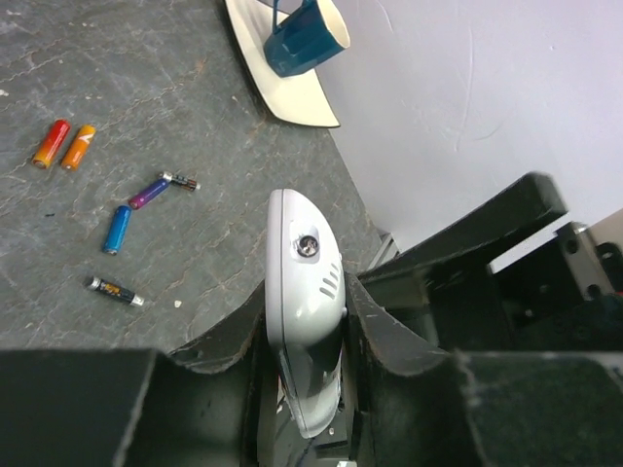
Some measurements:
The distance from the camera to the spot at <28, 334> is 240 mm.
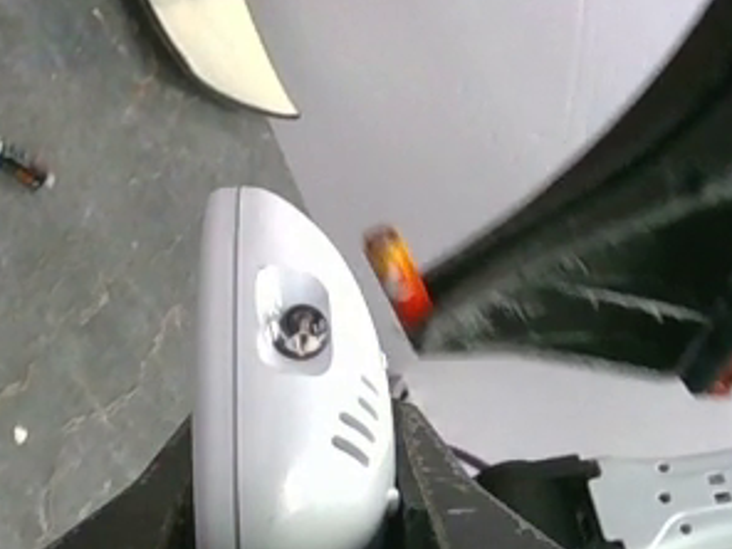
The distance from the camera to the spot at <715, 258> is 259 mm.
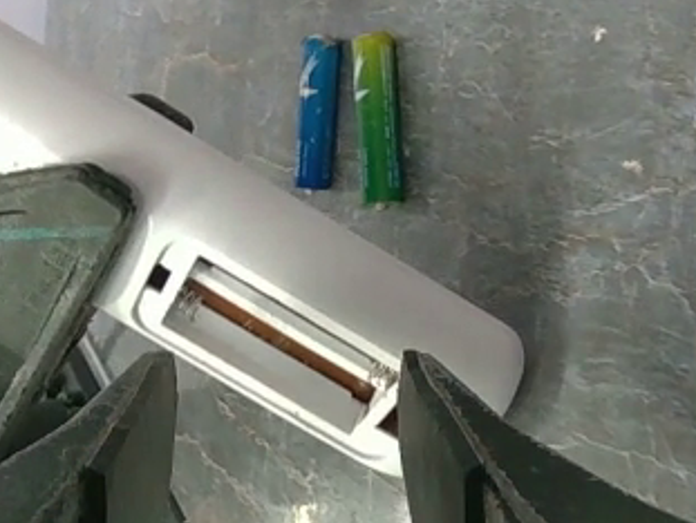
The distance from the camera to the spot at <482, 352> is 171 mm.
